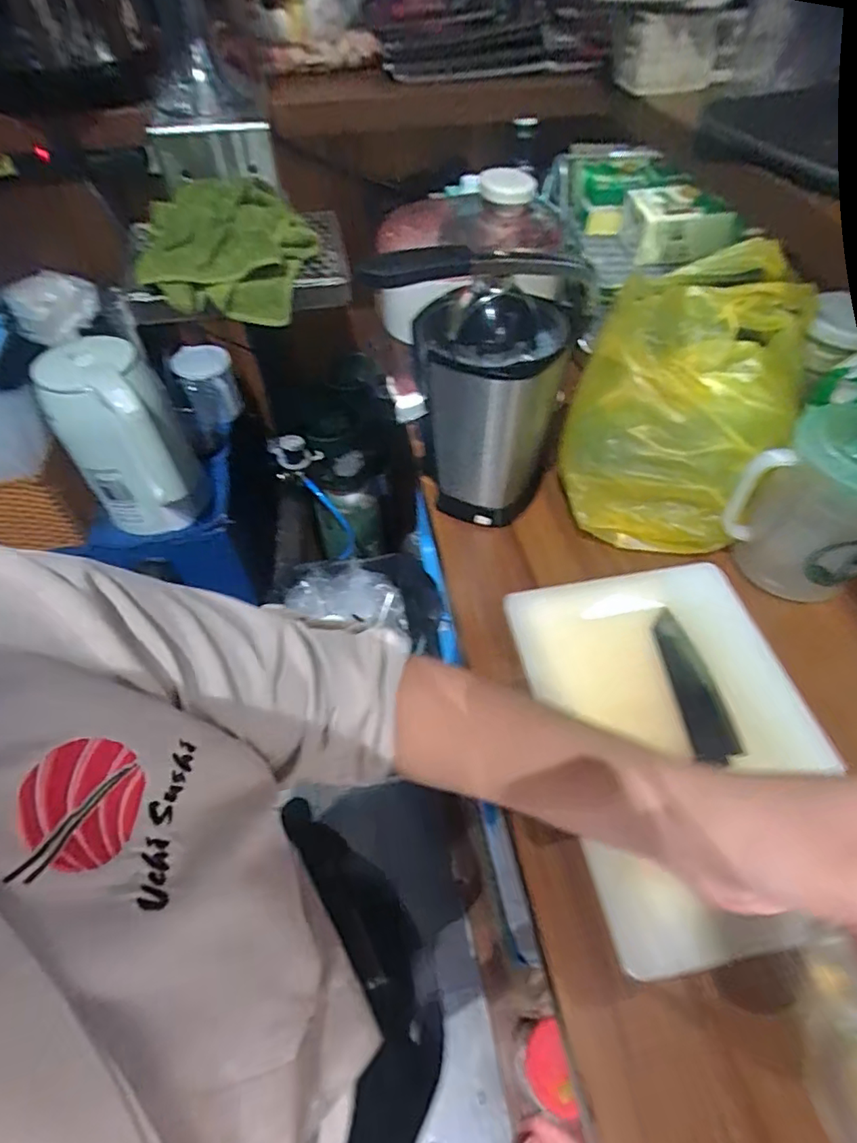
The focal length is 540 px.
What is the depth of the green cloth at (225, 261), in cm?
58.3
